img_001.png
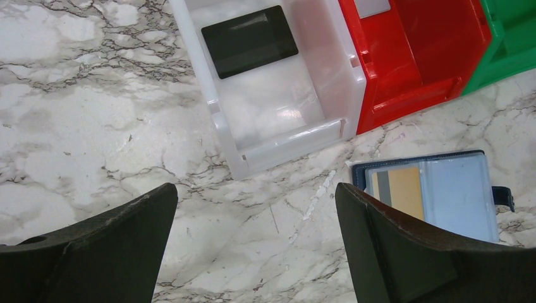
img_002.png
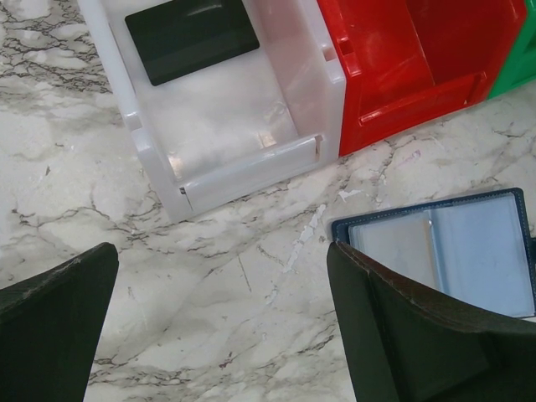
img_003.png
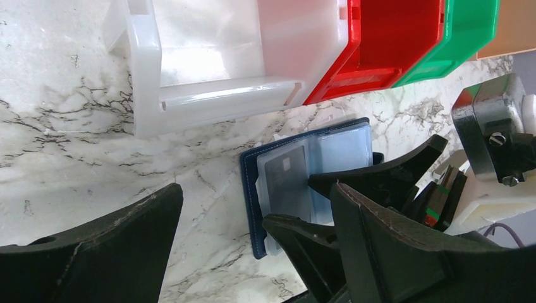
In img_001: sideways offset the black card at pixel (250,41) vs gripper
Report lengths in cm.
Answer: Left 1.1 cm.
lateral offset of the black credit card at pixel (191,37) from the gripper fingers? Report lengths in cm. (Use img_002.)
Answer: Left 2.8 cm.
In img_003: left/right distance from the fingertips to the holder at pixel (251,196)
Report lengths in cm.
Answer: Left 0.9 cm.
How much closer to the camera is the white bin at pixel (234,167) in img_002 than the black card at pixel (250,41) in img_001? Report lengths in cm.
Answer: 4.8 cm.
